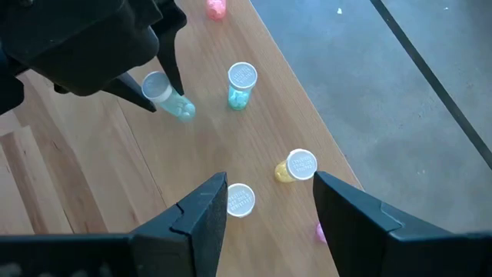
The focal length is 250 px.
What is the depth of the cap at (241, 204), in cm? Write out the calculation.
True size ≈ 2.6 cm
Endpoints: (241, 183), (241, 217)
Size in the image = 217 - 183 = 34 px
Distance = focal length * true size / size in the image = 250 * 2.6 / 34 = 19.1 cm
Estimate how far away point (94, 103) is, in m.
0.41
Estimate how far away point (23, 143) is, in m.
0.38
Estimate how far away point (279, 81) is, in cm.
30.4
